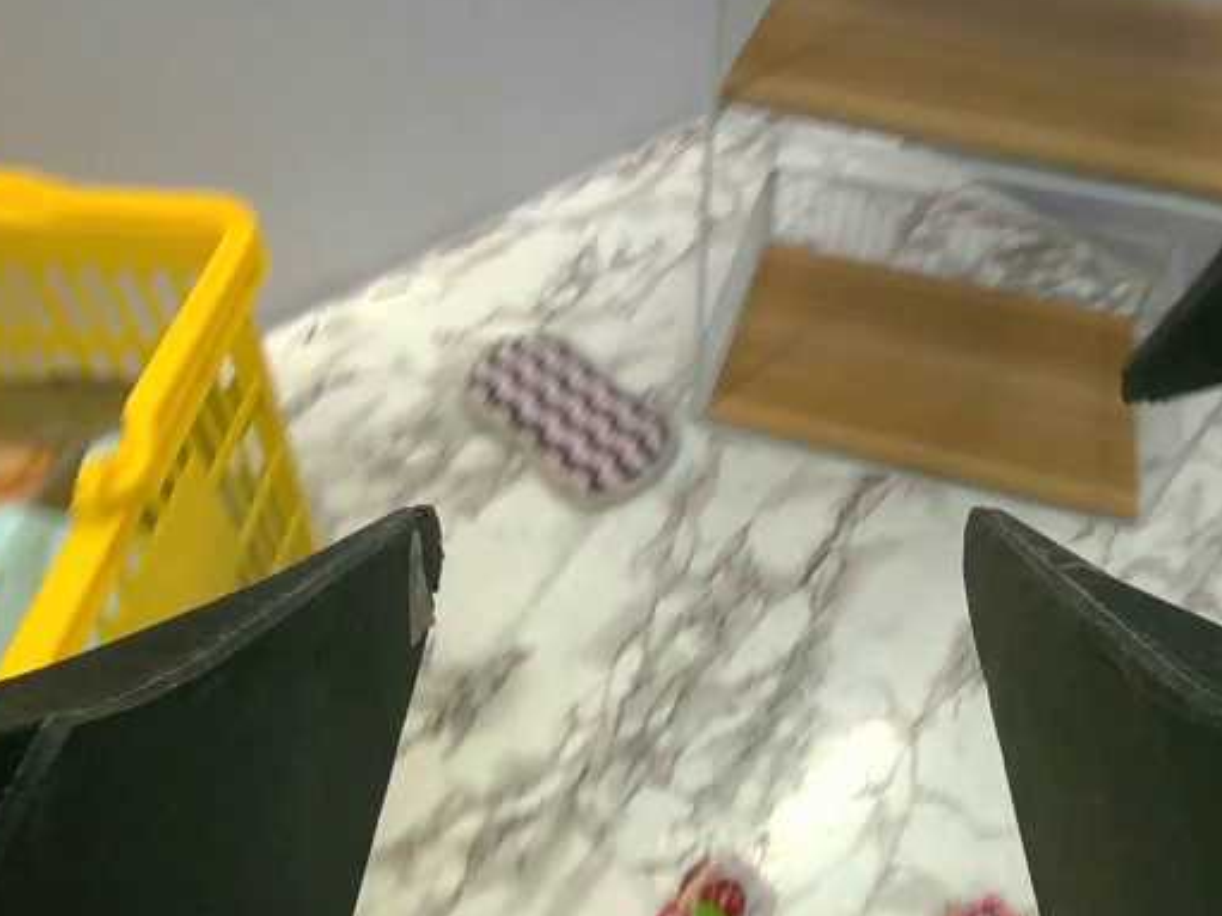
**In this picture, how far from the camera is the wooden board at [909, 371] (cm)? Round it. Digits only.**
67

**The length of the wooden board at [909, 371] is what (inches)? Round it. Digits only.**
11

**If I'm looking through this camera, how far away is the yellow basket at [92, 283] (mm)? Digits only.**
421

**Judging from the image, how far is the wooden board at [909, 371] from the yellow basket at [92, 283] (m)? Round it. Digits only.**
0.49

